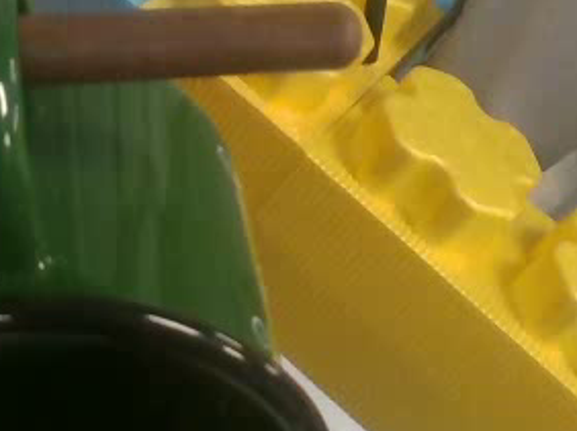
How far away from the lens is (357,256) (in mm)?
845

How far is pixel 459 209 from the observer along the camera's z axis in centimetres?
82.0

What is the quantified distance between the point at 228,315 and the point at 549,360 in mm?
685

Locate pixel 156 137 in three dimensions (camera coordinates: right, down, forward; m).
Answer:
(-0.020, -0.012, 0.190)

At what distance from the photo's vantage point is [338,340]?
0.883m

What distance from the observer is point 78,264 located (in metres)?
0.161

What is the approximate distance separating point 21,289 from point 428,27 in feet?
2.926

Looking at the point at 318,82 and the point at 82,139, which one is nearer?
the point at 82,139

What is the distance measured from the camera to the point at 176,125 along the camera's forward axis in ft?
0.647

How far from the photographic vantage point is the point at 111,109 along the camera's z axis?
0.616 feet

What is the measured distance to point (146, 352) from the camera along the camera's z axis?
15.8 centimetres

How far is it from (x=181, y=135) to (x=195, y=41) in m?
0.038

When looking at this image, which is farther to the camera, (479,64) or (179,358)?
(479,64)

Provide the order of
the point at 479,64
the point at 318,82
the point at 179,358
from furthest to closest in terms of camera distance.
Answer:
the point at 479,64, the point at 318,82, the point at 179,358

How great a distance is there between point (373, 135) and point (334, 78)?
5.7cm

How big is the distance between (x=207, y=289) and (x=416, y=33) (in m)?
0.855

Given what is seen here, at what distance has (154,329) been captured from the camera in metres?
0.157

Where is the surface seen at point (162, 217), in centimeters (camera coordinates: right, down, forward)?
(-1.8, 0.0, 17.6)

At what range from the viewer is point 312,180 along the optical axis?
831 millimetres

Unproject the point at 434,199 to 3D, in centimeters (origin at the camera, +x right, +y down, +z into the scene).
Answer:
(9.7, -1.1, 82.5)

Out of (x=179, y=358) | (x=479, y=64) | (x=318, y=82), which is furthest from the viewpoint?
(x=479, y=64)

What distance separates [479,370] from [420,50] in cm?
30.5
